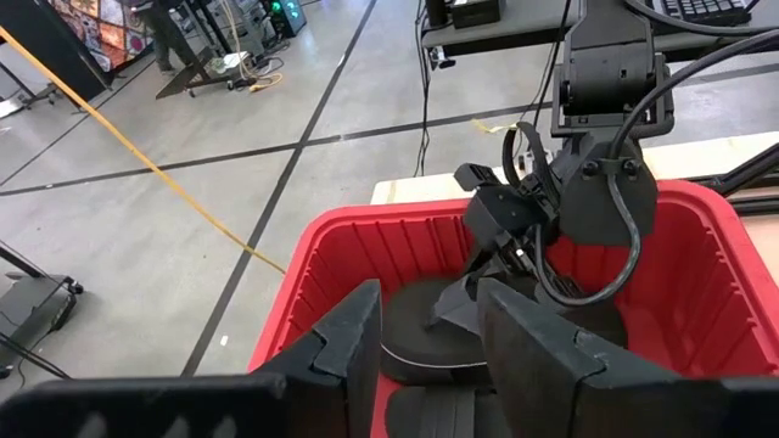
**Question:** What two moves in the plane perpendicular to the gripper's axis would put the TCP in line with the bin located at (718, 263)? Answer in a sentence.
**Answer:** To line the gripper up with the bin located at (718, 263) in its own frame, it should move 10.8 in right and 3.7 in down.

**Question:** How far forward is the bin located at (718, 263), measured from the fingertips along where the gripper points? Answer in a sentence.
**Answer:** The approach-axis offset between the TCP and the bin located at (718, 263) is 8.3 in.

